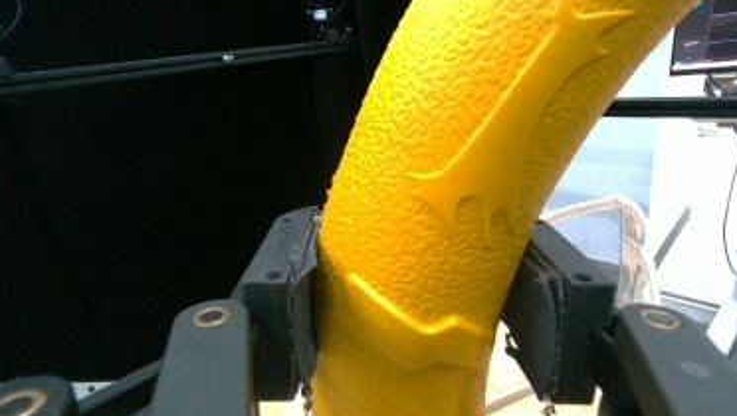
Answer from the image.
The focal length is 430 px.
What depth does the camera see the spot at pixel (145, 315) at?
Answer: 129.9 centimetres
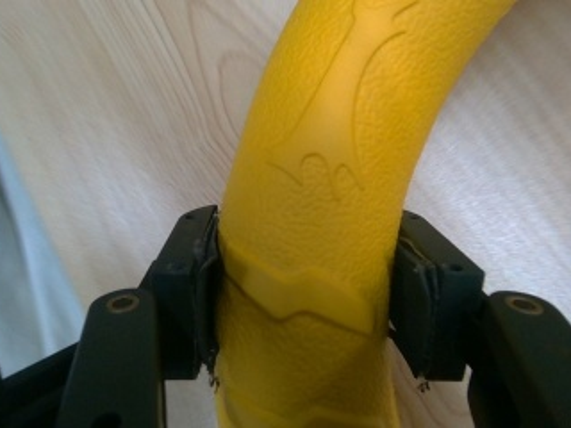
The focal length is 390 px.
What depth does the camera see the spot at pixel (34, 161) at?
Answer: 15.8 centimetres
